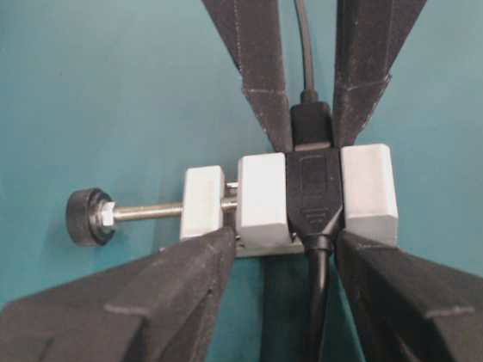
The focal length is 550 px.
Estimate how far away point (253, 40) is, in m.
0.136
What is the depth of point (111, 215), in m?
0.165
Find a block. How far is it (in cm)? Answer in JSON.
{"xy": [368, 180], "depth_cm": 16.1}
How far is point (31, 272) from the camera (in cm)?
17.9
